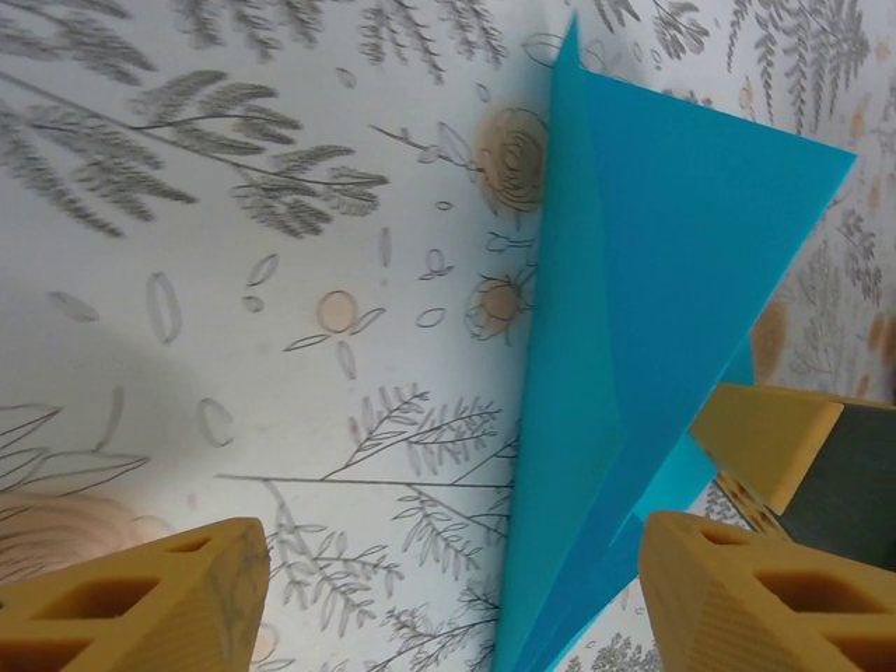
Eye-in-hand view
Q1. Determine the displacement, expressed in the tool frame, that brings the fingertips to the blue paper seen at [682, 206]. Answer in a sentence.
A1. The TCP reaches the blue paper seen at [682, 206] after a tool-frame translation of 5.1 centimeters right, 4.5 centimeters up and 5.4 centimeters forward.

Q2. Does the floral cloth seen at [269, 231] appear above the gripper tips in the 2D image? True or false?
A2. True.

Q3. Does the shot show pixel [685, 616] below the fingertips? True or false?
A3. True.

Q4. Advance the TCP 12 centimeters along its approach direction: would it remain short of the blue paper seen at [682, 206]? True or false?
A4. False

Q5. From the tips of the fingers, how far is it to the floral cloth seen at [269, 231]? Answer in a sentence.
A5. The floral cloth seen at [269, 231] sits 6.8 centimeters from the gripper's fingertips.

